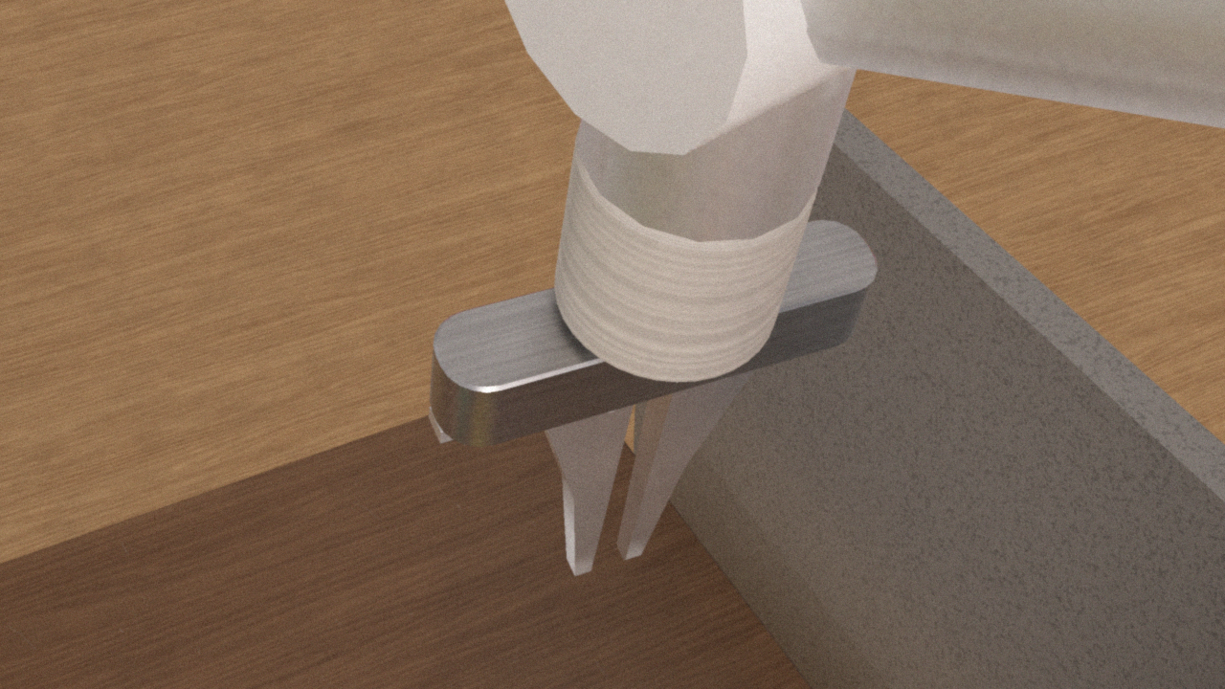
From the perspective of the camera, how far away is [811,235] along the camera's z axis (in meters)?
0.46

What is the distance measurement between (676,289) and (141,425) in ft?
6.23

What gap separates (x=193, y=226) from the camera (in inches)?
98.27

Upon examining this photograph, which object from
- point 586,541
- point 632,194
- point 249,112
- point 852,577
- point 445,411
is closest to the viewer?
point 632,194

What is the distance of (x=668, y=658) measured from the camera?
0.82 m

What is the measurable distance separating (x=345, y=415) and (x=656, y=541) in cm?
137.8

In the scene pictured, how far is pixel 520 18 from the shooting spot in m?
0.35

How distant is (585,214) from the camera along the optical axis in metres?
0.39

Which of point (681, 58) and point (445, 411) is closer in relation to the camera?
point (681, 58)

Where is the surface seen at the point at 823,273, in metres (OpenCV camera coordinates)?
(0.056, -0.019, 0.452)

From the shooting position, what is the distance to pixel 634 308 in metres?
0.40

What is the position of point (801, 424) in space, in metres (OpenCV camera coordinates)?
(0.095, 0.040, 0.850)

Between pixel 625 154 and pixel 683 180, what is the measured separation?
14 mm

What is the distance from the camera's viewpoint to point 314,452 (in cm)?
215.2

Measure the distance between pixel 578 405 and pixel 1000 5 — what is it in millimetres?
194

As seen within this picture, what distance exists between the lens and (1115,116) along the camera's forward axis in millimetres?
2753

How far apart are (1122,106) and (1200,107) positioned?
1.6 cm

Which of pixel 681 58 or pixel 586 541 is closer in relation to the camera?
pixel 681 58

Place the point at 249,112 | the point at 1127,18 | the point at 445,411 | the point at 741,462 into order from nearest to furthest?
the point at 1127,18, the point at 445,411, the point at 741,462, the point at 249,112

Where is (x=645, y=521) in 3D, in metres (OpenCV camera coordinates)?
(0.010, 0.055, 0.525)

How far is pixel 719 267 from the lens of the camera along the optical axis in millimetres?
386

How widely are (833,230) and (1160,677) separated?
0.28m

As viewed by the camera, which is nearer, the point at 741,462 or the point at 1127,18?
the point at 1127,18
